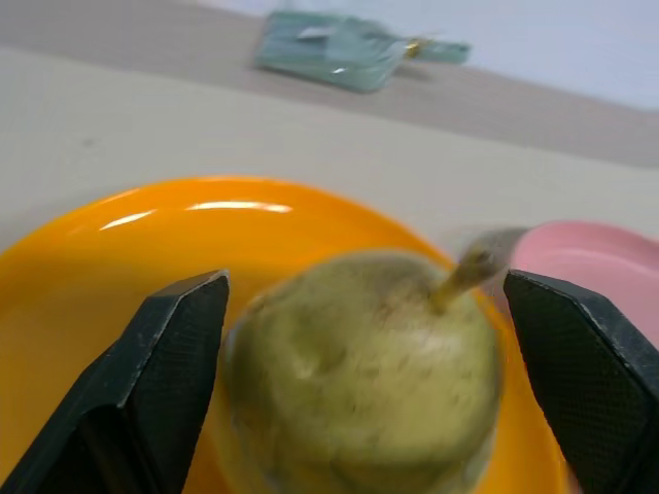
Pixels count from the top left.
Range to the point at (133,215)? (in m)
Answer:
Approx. 0.164 m
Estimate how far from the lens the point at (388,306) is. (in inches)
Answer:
Approx. 3.0 in
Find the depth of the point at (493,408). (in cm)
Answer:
Approx. 8.1 cm
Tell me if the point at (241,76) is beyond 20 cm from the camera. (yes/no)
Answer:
Yes
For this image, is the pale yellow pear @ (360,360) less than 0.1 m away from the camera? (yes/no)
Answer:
Yes
